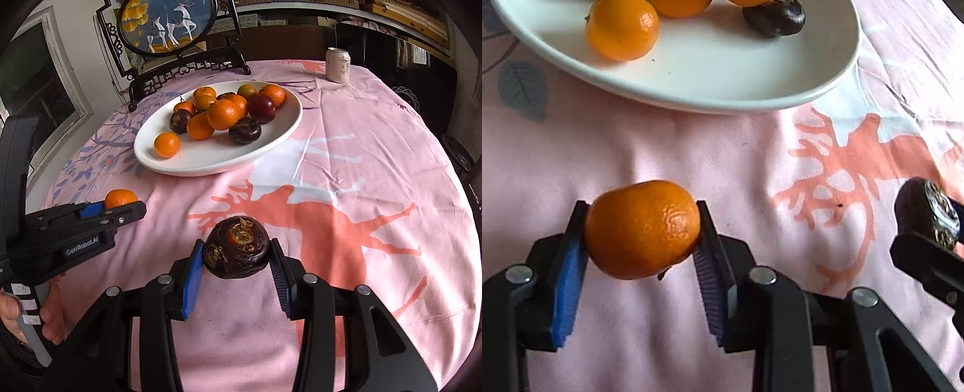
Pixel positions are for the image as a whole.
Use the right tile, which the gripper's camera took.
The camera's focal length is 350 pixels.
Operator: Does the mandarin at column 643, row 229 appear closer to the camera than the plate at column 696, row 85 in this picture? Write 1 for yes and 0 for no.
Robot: 1
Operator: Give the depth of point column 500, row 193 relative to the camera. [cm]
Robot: 12.6 cm
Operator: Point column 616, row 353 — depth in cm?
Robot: 12.1 cm
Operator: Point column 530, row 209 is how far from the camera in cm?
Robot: 12.9 cm
